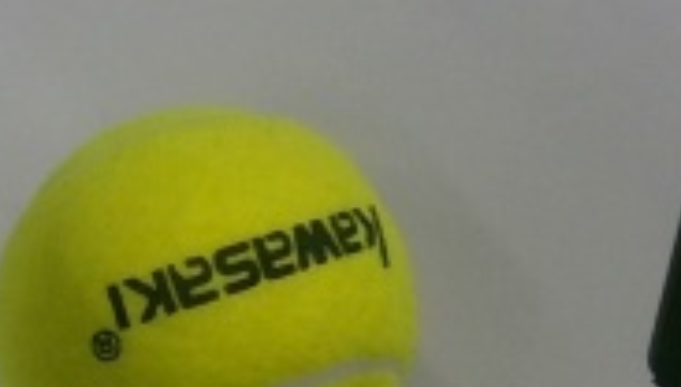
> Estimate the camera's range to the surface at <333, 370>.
10.6 cm
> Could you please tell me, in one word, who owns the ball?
Unknown
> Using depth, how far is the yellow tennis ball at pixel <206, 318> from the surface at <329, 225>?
2.1 cm
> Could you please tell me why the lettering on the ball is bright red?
The lettering on the ball is actually black, not red.
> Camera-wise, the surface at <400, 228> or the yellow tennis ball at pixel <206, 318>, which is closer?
the yellow tennis ball at pixel <206, 318>
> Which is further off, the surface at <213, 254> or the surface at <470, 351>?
the surface at <470, 351>
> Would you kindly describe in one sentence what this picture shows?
The picture shows a yellow tennis ball with upside-down black "kawasaki" lettering on a plain grey surface, with part of a dark object at the right edge.
